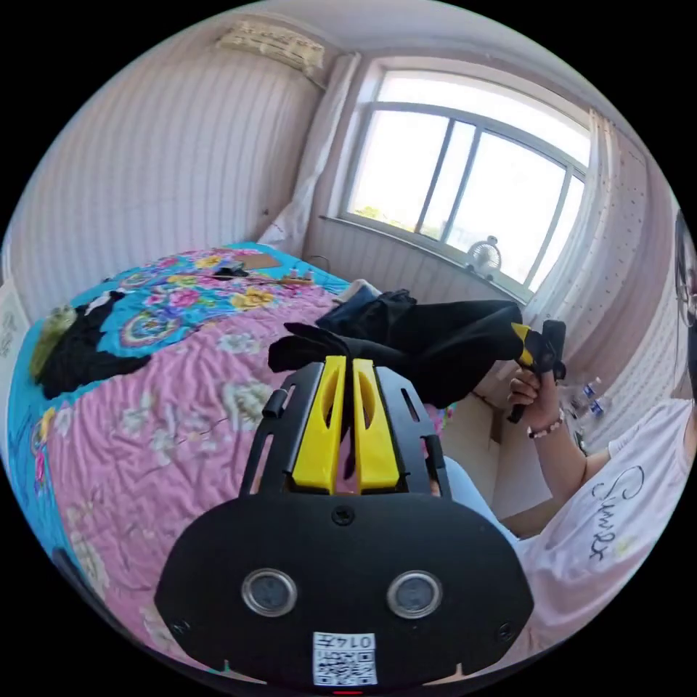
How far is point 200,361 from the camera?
618 millimetres

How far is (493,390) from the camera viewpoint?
1723 millimetres

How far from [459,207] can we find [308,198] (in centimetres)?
151.1

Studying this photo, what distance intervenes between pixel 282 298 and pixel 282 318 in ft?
0.745

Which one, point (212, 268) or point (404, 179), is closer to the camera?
point (212, 268)

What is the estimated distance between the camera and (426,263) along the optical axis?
1.657 m

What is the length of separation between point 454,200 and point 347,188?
3.837 ft

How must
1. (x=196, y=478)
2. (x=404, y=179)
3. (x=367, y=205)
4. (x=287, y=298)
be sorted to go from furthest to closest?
(x=367, y=205) > (x=404, y=179) > (x=287, y=298) > (x=196, y=478)

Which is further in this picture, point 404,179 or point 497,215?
point 404,179

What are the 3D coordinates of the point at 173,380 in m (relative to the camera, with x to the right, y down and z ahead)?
(-0.602, 0.084, 0.530)

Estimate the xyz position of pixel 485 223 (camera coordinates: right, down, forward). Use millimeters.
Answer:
(1155, -1137, 1326)

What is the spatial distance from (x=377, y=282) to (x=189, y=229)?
1.915m

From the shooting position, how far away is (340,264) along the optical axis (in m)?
2.144

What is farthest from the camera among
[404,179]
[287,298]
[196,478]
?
[404,179]

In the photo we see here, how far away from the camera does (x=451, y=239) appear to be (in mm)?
1578

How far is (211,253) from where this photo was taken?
4.620 ft

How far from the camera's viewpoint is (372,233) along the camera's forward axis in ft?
5.909

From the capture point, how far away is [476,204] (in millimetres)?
1279

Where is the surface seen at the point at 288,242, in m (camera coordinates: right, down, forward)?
(-0.712, -1.265, 2.021)

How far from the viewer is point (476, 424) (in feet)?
5.195

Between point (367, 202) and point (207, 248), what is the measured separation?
1.725 meters

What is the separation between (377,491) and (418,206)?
2223 mm

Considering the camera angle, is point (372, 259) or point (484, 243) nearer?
point (484, 243)
